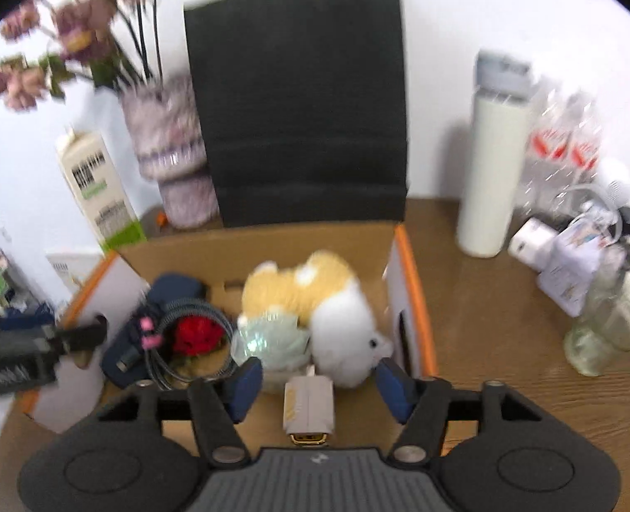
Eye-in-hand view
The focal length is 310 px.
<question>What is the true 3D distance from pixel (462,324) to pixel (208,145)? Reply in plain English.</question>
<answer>Straight-line distance, pixel (462,324) to pixel (208,145): 360 millimeters.</answer>
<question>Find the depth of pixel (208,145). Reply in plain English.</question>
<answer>Along the camera's viewing axis, pixel (208,145) is 364 millimeters out.</answer>
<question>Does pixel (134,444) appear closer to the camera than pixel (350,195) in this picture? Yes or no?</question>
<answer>yes</answer>
